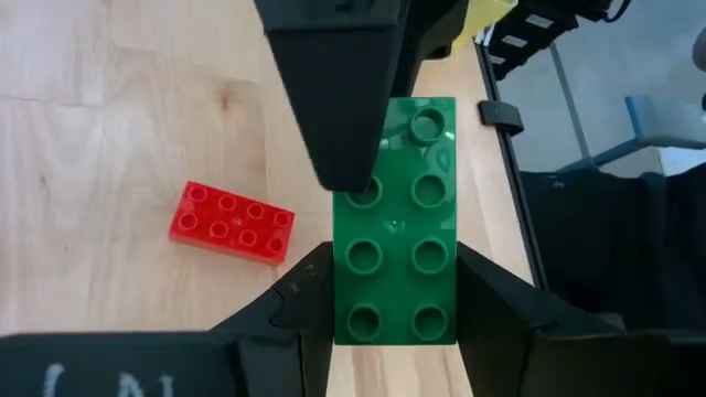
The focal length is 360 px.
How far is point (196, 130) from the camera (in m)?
0.226
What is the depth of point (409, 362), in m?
0.244
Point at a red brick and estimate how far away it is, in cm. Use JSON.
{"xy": [232, 222], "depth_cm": 19.9}
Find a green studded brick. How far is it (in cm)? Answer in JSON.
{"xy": [395, 221], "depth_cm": 9.1}
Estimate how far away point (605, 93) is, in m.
2.006
